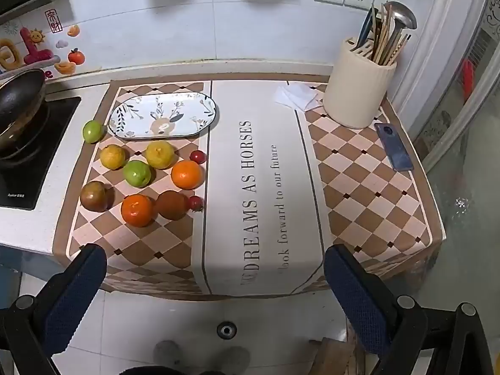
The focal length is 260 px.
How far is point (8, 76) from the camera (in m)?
0.715
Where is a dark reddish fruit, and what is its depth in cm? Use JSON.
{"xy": [199, 157], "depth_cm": 57.1}
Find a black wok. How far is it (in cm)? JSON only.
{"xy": [8, 111], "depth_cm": 64.6}
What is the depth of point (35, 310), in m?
0.060
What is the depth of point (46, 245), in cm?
48.1
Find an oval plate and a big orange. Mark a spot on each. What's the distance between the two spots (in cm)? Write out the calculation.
Oval plate: at (161, 115), depth ~ 66.8 cm
Big orange: at (187, 174), depth ~ 52.0 cm
Difference in the image plane ~ 17.5 cm
Depth difference = 66.8 - 52.0 = 14.8 cm
Total distance = sqrt(difference in the image plane**2 + depth difference**2) = sqrt(17.5**2 + 14.8**2) = 22.9 cm
